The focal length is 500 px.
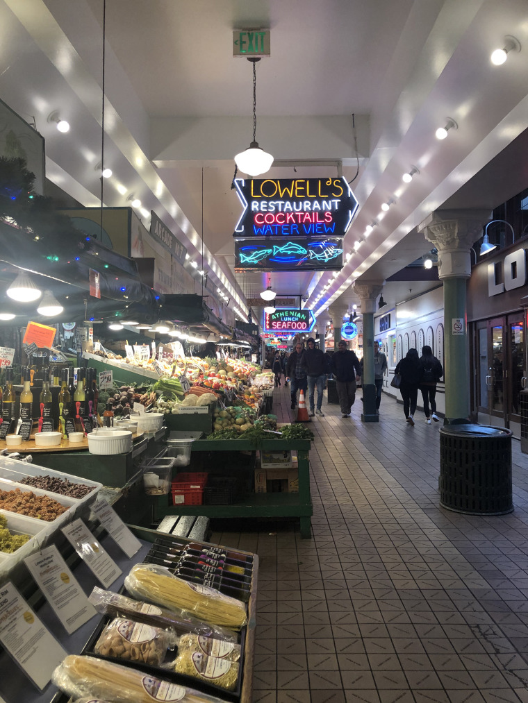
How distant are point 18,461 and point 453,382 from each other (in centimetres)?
583

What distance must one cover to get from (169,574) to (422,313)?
14811 mm

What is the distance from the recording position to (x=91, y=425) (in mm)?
3621

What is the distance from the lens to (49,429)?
137 inches

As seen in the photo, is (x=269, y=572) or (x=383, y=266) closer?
(x=269, y=572)

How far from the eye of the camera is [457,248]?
7.01 m

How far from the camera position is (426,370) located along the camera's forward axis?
38.2ft

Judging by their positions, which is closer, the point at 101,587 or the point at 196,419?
the point at 101,587

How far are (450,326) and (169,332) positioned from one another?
518 cm

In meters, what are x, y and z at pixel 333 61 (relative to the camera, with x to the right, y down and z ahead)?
(0.71, -2.95, 5.13)

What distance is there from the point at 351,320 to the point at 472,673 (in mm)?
22767

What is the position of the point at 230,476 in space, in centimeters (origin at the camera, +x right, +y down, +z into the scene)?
(-34, 125, 505)

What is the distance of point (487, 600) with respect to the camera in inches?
137

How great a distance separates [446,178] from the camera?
6.03m

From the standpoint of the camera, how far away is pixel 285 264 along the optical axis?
6.29m

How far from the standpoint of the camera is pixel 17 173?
1763 millimetres

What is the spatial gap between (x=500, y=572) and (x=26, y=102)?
548 centimetres

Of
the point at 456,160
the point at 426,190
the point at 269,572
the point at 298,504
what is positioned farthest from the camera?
the point at 426,190

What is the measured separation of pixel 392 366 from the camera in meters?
22.1

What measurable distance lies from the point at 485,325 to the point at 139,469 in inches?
385

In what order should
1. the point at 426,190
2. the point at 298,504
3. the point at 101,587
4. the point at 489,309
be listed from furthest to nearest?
the point at 489,309
the point at 426,190
the point at 298,504
the point at 101,587

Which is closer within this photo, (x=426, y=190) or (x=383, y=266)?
(x=426, y=190)

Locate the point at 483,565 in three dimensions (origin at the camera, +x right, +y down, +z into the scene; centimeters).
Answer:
(176, 172, 405)
